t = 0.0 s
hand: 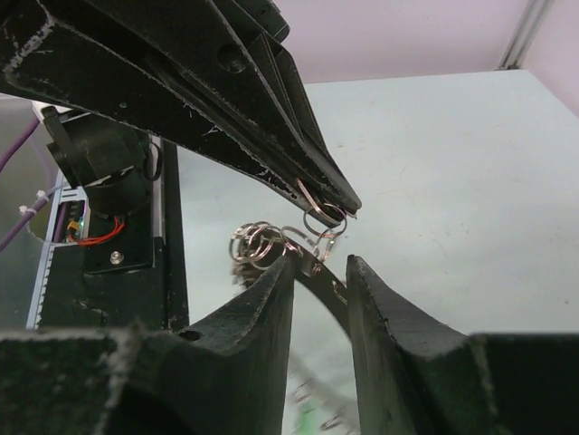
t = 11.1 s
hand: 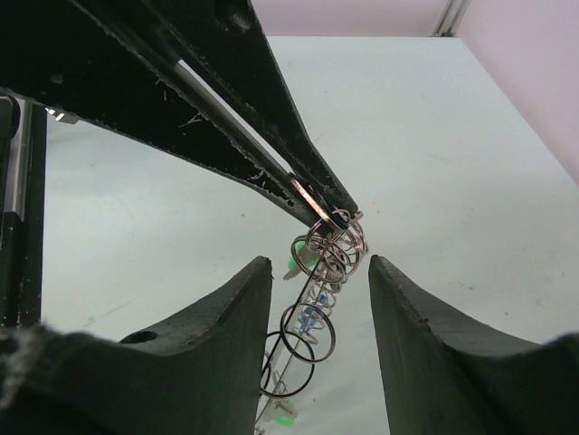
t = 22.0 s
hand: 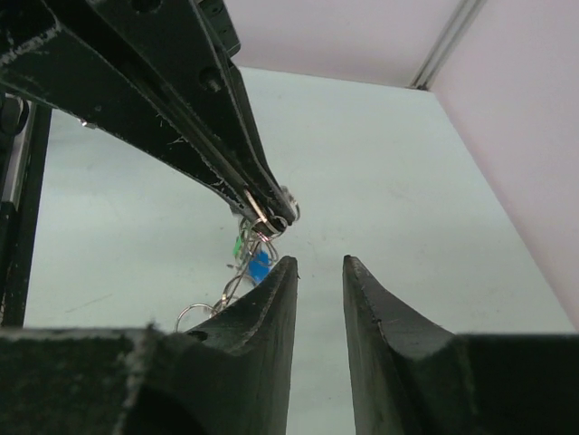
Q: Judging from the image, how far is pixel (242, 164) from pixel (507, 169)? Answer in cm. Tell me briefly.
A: The 3D distance between pixel (242, 164) and pixel (507, 169) comes to 67.8cm.
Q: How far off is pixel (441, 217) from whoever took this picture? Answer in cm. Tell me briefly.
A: From the viewpoint of this photo, pixel (441, 217) is 61.8cm away.
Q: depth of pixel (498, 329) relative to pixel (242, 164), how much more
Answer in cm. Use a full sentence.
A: The depth offset of pixel (498, 329) relative to pixel (242, 164) is 36.7cm.
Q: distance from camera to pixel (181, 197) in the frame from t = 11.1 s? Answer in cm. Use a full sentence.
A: The estimated depth of pixel (181, 197) in the frame from t = 11.1 s from the camera is 44.7cm.
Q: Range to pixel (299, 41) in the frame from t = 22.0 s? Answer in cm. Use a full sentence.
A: In camera coordinates, pixel (299, 41) in the frame from t = 22.0 s has a depth of 76.2cm.
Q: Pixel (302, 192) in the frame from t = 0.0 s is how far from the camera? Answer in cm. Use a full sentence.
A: The distance between the lens and pixel (302, 192) in the frame from t = 0.0 s is 15.0cm.
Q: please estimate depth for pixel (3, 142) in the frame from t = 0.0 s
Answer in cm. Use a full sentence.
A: Pixel (3, 142) in the frame from t = 0.0 s has a depth from the camera of 58.4cm.
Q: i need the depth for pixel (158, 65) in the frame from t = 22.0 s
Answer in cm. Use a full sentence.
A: Along the camera's viewing axis, pixel (158, 65) in the frame from t = 22.0 s is 11.6cm out.
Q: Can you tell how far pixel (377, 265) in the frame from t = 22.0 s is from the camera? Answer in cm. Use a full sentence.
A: In camera coordinates, pixel (377, 265) in the frame from t = 22.0 s has a depth of 53.0cm.
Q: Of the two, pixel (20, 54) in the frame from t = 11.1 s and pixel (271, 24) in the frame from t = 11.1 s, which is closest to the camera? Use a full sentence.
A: Of pixel (271, 24) in the frame from t = 11.1 s and pixel (20, 54) in the frame from t = 11.1 s, the one nearer the lens is pixel (20, 54) in the frame from t = 11.1 s.
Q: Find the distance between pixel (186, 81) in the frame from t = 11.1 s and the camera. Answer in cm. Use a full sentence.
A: From where the picture was taken, pixel (186, 81) in the frame from t = 11.1 s is about 8.3cm away.
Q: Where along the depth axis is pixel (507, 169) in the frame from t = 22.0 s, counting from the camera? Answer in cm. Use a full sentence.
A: The distance from the camera to pixel (507, 169) in the frame from t = 22.0 s is 68.2cm.
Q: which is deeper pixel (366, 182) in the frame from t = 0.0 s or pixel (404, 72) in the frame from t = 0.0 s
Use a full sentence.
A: Given pixel (366, 182) in the frame from t = 0.0 s and pixel (404, 72) in the frame from t = 0.0 s, the farther one from the lens is pixel (404, 72) in the frame from t = 0.0 s.
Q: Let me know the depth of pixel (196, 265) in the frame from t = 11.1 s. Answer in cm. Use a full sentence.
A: The distance between the lens and pixel (196, 265) in the frame from t = 11.1 s is 40.5cm.
